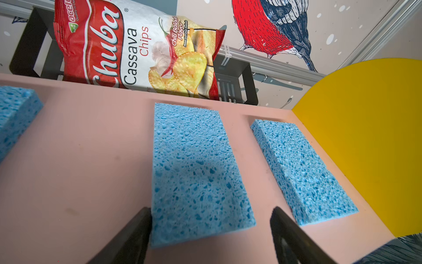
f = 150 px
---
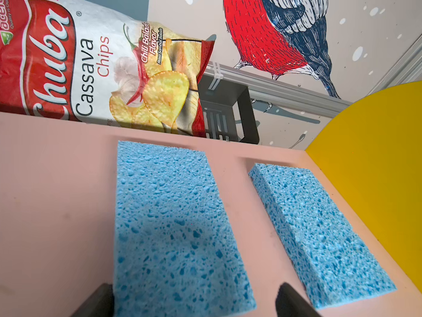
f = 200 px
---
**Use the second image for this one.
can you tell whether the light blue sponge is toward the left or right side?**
right

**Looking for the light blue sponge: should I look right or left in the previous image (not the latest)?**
right

